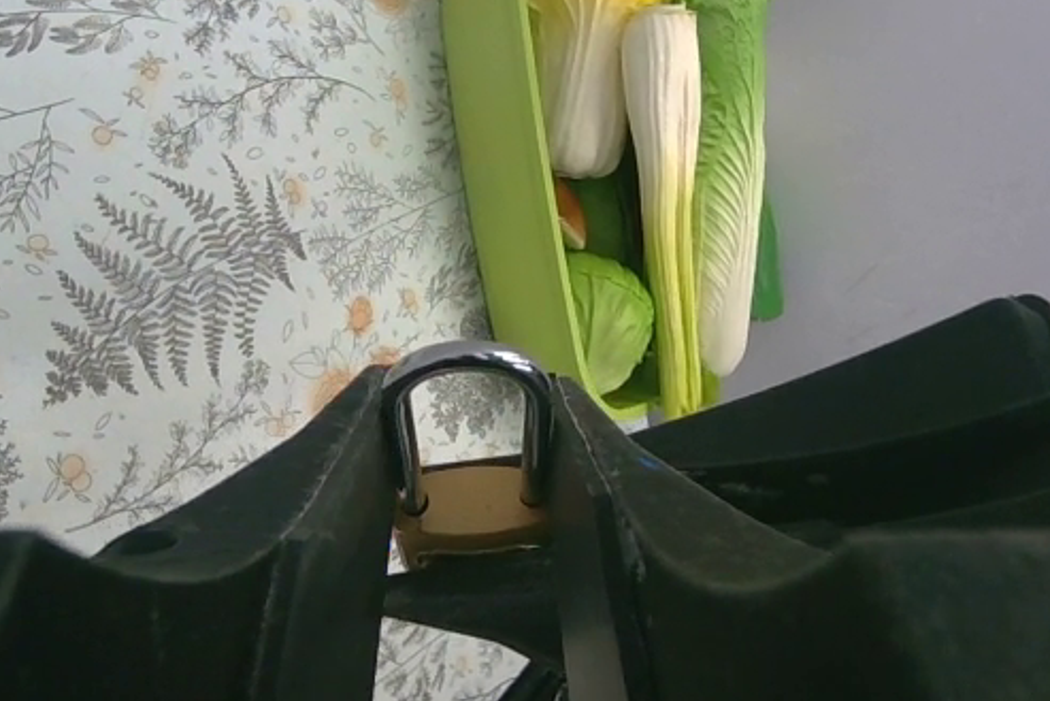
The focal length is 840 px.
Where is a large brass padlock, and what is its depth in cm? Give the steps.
Position in the image: (454, 508)
Edge pixels: (459, 340), (483, 552)
Apparent size = sqrt((483 - 459)^2 + (552 - 340)^2) = 213 px
True size ≈ 3.9 cm
Depth = focal length * true size / apparent size = 840 * 3.9 / 213 = 15.4 cm
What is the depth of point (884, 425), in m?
0.15
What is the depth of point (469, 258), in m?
0.57
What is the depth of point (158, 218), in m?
0.38
